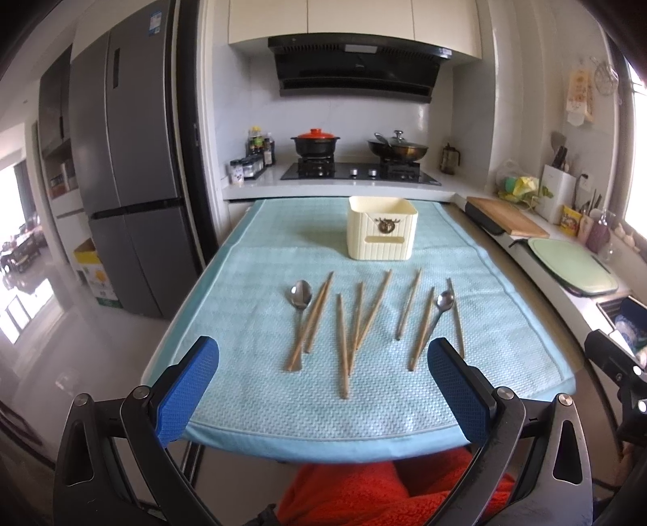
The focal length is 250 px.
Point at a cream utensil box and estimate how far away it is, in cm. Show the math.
Position in the image: (380, 229)
Opposite edges: (347, 227), (415, 230)
Size in pixels = √((415 − 347)² + (230 − 227)²) = 68 px
Physical size ≈ 16.5 cm
Depth = focal length × physical size ÷ size in pixels = 250 × 16.5 ÷ 68 = 60.7 cm
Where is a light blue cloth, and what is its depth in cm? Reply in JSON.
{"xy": [254, 408], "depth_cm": 29.8}
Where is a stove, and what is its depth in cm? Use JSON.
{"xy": [308, 168], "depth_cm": 117.1}
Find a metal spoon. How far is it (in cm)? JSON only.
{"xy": [302, 291], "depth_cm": 49.0}
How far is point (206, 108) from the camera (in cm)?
75.1
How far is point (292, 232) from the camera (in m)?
0.750
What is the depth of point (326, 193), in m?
0.997
